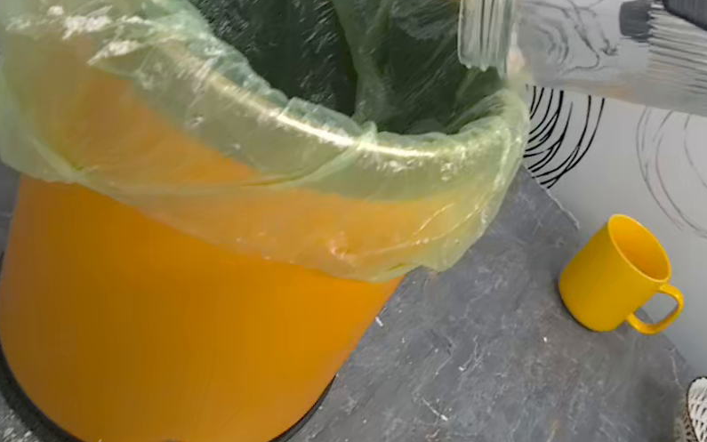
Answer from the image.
Farther one, the spot at pixel x=309, y=138 or the spot at pixel x=552, y=116?
Answer:
the spot at pixel x=552, y=116
From this vantage point, how far off is the spot at pixel x=455, y=405 in mm?
Answer:
512 mm
Relative to the camera, is the spot at pixel x=93, y=17 nearer than the spot at pixel x=341, y=225? Return a boolean.
Answer:
true
distance from camera to the spot at pixel x=143, y=159 in mm?
Answer:
240 mm
